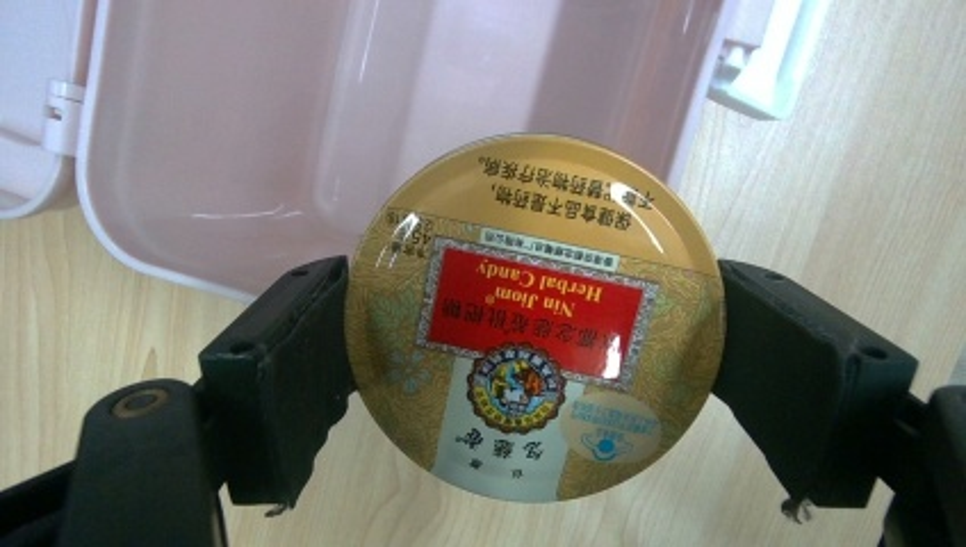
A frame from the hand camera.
object width the round tin seen at 534,301: 67 mm.
